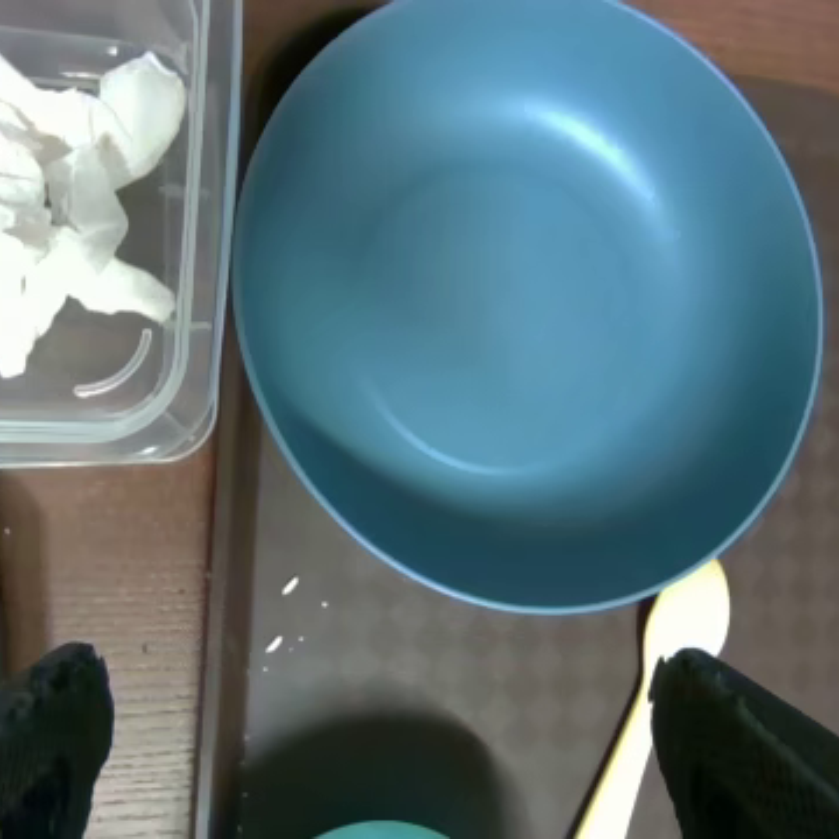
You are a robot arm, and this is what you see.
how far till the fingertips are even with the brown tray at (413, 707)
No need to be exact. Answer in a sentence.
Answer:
The brown tray at (413, 707) lies ahead of the gripper tips, along the gripper axis, by 12 cm.
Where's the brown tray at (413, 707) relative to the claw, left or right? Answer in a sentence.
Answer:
From the hand's current position, the brown tray at (413, 707) is to the right.
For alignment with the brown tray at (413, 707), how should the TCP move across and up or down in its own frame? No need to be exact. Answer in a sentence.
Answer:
To center the brown tray at (413, 707) on the tool axis, the gripper moves 1 cm to the right and 13 cm down.
